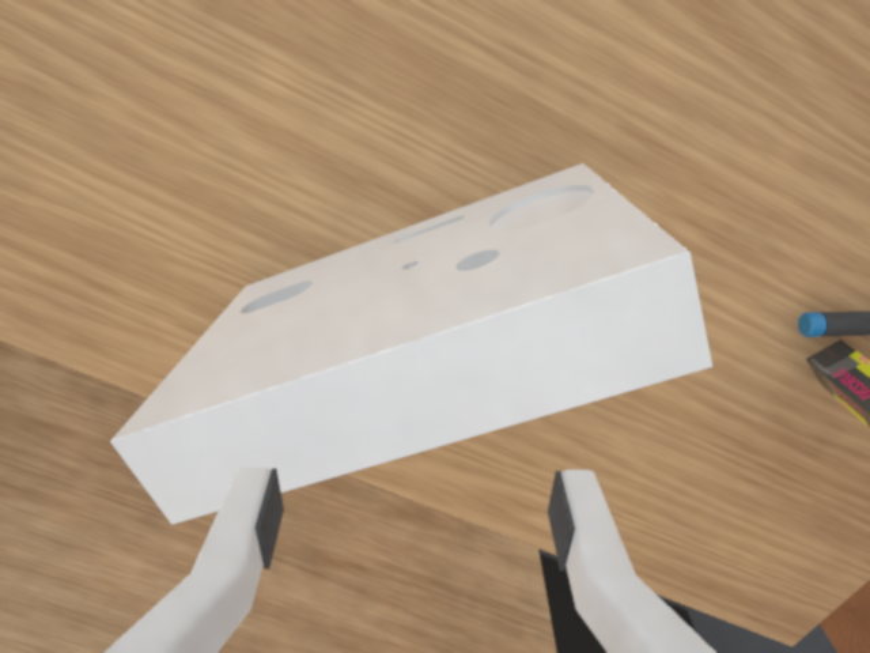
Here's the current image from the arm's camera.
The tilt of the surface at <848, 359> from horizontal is 90 deg.
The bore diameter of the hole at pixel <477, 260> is 2 centimetres.
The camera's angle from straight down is 25 deg.
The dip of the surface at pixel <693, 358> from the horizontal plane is 0 deg.
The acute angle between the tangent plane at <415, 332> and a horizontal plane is 90 deg.
